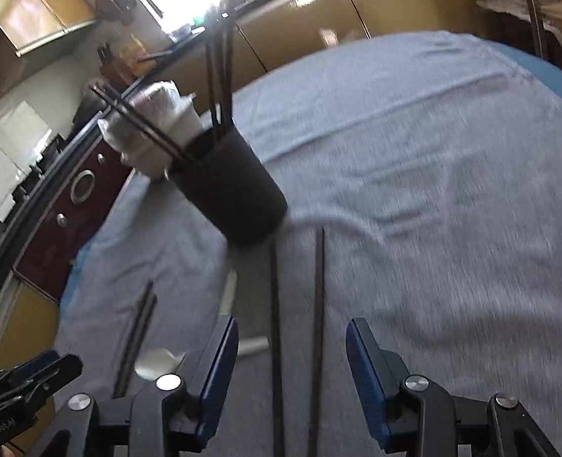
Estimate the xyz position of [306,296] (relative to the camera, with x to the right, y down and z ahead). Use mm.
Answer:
(20, 52, 236)

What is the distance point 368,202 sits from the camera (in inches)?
10.43

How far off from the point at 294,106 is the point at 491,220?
1.213ft

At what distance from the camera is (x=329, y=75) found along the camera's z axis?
0.499 metres

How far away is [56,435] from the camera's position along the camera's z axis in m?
0.048

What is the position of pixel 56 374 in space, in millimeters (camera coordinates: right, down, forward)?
(-166, 104, 165)

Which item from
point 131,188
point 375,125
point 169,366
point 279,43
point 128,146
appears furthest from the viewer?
point 279,43

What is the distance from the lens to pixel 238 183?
0.875 ft

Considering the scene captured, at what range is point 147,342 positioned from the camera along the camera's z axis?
0.298 meters

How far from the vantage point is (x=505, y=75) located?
0.272 metres

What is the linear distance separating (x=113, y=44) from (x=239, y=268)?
5.952 feet

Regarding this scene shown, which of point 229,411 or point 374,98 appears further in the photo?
point 374,98

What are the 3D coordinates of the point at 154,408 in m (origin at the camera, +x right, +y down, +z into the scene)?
(-0.032, 0.044, 0.063)

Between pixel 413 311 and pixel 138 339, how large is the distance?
285mm

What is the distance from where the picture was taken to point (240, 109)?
1.982 ft

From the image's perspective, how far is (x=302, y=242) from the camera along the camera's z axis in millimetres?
275

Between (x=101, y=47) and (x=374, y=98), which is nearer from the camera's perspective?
(x=374, y=98)

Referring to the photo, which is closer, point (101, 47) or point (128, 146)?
point (128, 146)

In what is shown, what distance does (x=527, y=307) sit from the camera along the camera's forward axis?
0.141 metres

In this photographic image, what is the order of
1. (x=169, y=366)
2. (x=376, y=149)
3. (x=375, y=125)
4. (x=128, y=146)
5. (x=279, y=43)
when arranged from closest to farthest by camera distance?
(x=169, y=366)
(x=376, y=149)
(x=375, y=125)
(x=128, y=146)
(x=279, y=43)

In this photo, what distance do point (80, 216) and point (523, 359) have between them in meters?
0.816

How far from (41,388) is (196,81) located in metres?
1.220

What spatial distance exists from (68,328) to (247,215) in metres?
0.404
